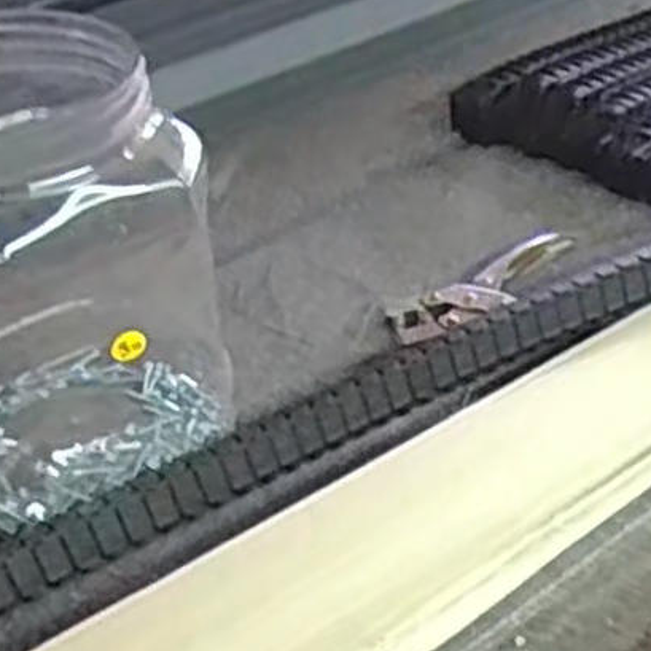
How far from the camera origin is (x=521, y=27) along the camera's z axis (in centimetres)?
126.1

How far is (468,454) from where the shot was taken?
1.946 feet

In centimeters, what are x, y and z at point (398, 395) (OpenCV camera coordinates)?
(4.3, 4.1, 69.1)

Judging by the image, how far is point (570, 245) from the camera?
2.769 ft

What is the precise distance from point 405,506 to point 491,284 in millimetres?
268

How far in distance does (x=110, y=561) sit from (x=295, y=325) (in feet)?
0.783

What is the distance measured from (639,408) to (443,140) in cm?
44.5

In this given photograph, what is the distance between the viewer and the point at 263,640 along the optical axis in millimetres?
506

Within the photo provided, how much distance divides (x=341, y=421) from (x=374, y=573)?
151mm

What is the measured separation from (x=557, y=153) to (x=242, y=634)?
56.4 cm

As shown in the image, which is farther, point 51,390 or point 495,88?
point 495,88

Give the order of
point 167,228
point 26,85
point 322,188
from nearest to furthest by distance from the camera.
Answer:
1. point 167,228
2. point 26,85
3. point 322,188

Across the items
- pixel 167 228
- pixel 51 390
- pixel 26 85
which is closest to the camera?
pixel 167 228

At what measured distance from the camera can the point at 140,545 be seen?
62.4 cm

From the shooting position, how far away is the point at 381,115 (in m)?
1.058

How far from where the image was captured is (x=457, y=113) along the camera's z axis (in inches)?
38.21

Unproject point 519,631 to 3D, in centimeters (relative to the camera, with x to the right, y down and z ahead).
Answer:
(9.5, 15.0, 55.9)

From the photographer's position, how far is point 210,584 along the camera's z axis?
52.5cm

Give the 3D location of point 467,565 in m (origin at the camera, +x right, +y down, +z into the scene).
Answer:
(0.068, 0.115, 0.550)

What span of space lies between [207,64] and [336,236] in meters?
0.263

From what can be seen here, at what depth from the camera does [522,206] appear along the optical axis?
2.983 ft

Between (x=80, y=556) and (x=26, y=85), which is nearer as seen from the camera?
(x=80, y=556)

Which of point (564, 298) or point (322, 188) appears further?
point (322, 188)
